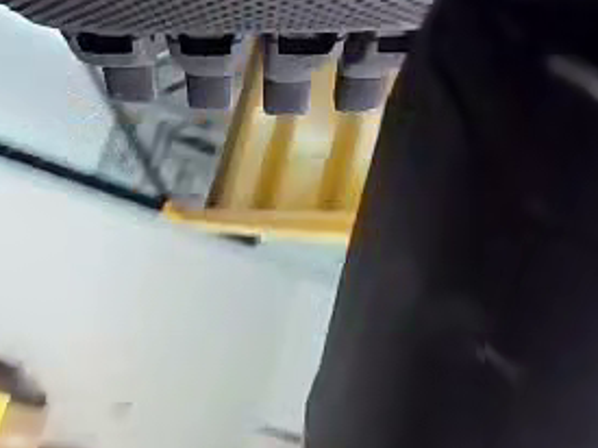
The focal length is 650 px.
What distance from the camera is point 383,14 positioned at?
0.254 feet

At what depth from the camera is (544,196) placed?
4.9 centimetres

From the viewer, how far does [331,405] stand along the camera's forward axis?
0.226 ft

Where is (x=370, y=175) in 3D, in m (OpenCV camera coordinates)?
(0.007, -0.005, 0.065)

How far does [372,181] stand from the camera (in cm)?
6.4

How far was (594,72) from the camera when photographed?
0.158 feet

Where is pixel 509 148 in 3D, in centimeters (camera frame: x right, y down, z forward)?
(1.6, -0.6, 5.0)

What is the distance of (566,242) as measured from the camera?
1.91 inches

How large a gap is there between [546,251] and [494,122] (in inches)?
0.41

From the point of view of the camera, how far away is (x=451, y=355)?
0.055 meters

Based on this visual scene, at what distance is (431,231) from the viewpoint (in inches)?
2.19

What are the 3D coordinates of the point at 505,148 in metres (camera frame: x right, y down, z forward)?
(0.016, -0.006, 0.051)

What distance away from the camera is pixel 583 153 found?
0.156ft
